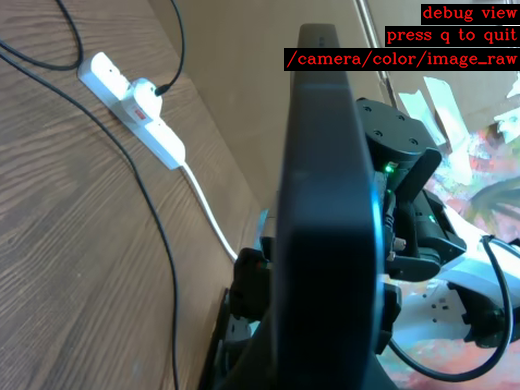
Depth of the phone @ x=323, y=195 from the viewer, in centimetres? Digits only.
5.2
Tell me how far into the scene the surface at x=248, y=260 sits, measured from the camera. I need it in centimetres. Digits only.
21.1
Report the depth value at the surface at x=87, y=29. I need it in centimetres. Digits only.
56.2
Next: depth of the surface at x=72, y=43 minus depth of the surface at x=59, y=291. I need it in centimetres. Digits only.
15.9
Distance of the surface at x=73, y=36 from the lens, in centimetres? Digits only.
52.1
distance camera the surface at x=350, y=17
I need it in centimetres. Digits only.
78.8
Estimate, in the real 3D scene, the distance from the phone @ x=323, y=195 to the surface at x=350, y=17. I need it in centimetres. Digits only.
86.3
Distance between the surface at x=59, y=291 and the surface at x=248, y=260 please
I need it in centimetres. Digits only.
23.8
